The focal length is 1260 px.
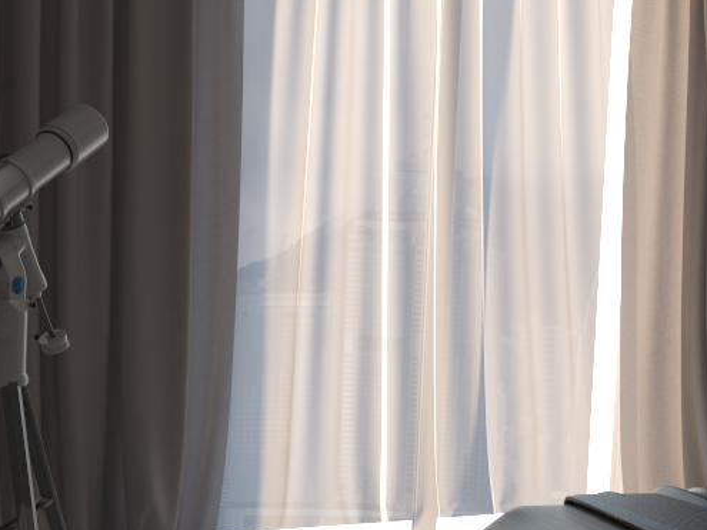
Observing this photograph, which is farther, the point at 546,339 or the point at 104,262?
the point at 546,339

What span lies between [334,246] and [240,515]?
887 millimetres

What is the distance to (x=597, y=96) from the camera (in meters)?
4.37

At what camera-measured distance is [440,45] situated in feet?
13.7

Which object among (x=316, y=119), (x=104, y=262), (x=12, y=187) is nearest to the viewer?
(x=12, y=187)

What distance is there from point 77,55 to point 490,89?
1404 mm

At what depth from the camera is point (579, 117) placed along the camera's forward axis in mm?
4391

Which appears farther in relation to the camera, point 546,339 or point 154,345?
point 546,339

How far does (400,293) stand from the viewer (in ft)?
13.6

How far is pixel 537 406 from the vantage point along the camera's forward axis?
14.3 ft

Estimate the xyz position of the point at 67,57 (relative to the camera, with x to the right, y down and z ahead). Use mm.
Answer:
(-774, -564, 3532)

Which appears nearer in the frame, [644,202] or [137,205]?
[137,205]

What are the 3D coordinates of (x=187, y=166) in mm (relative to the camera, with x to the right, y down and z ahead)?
(-469, -280, 3652)

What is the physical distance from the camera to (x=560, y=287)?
4345 millimetres

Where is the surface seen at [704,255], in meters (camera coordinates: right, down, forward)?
(1.27, -0.04, 4.46)

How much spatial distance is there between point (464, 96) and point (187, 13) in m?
0.98

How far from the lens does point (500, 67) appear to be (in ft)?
13.9

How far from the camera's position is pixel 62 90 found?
11.6 ft

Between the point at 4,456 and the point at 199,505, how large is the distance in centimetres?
57

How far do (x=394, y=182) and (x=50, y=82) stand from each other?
3.73 ft

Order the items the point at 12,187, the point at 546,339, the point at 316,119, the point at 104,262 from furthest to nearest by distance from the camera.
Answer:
the point at 546,339, the point at 316,119, the point at 104,262, the point at 12,187

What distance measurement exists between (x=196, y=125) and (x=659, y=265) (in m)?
1.78

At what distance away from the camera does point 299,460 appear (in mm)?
4042
